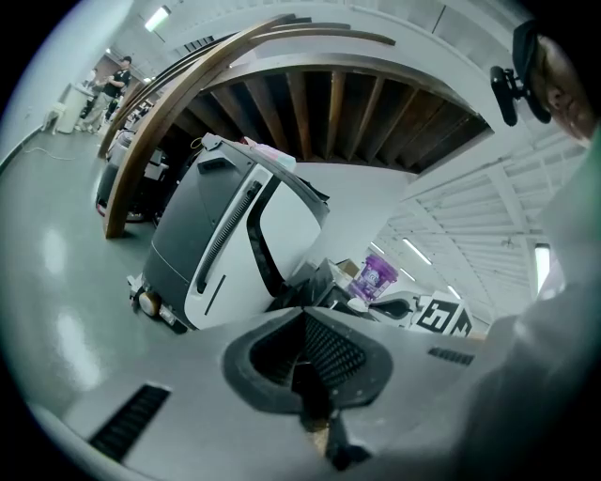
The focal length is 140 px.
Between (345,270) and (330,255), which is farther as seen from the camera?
(330,255)

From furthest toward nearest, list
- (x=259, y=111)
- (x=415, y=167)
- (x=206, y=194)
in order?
(x=415, y=167) → (x=259, y=111) → (x=206, y=194)

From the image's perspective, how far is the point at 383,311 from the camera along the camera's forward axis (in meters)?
0.25

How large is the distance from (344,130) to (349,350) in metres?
1.65

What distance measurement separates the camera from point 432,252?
3130mm

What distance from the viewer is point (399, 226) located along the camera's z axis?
3.57 m

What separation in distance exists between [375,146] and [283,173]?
4.617 feet

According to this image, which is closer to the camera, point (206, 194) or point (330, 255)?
point (206, 194)

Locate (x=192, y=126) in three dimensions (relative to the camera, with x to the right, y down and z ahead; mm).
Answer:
(-1098, -1145, 998)

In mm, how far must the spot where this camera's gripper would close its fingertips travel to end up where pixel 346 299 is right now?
336

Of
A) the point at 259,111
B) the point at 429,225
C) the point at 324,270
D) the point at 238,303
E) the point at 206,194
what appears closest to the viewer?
the point at 206,194

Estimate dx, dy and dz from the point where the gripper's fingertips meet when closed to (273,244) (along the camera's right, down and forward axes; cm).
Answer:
(-11.2, -3.0, 42.3)

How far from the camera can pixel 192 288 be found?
496 mm

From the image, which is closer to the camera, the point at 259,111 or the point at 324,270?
the point at 324,270

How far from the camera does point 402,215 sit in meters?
3.05

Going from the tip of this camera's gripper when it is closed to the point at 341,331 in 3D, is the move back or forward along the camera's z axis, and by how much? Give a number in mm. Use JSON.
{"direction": "back", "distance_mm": 39}

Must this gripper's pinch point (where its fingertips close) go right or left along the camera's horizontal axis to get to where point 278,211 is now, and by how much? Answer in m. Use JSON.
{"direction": "left", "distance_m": 0.090}

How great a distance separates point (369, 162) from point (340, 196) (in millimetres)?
616

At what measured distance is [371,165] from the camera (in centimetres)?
165.0

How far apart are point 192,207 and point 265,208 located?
0.29 metres

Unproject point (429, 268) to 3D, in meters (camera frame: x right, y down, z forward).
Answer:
(4.360, 1.008, 3.765)

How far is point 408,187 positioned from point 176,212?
251.8cm

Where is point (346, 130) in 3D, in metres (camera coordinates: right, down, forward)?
(0.453, -1.068, 1.155)

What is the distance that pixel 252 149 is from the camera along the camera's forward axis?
502 mm

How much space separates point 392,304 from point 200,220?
2.155ft

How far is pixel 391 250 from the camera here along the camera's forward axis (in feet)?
15.89

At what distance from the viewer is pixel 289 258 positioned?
57.9 centimetres
